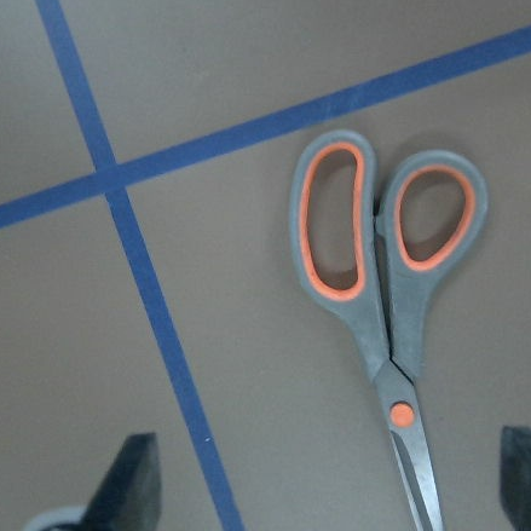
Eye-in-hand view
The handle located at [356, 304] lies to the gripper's right.
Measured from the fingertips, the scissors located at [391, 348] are 83 mm away.
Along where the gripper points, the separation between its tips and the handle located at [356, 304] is 71 mm.
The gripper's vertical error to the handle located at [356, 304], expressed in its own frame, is 25 mm up.
